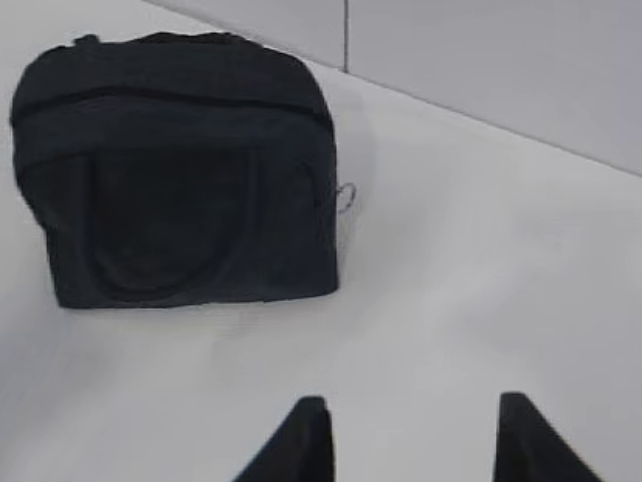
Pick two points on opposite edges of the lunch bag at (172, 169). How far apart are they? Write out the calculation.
True size ≈ 22.7 cm
Edges: (17, 176), (336, 163)
Size in the image = sqrt((336 - 17)^2 + (176 - 163)^2) = 319 px
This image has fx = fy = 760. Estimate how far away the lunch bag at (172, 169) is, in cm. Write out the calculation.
Depth = focal length * true size / size in the image = 760 * 22.7 / 319 = 54.1 cm
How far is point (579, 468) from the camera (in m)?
0.095
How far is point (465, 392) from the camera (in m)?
0.644
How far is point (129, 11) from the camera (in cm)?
91.6
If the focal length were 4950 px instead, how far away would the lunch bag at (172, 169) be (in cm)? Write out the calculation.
Depth = focal length * true size / size in the image = 4950 * 22.7 / 319 = 352.2 cm
